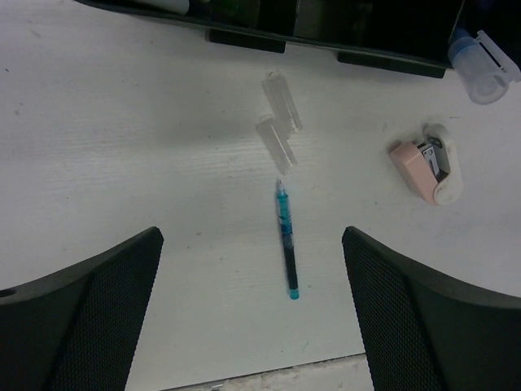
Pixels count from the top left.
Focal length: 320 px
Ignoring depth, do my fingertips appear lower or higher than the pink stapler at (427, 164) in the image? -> lower
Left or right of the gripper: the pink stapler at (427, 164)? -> right
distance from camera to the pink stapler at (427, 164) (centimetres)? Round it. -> 25
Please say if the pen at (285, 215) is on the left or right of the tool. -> right
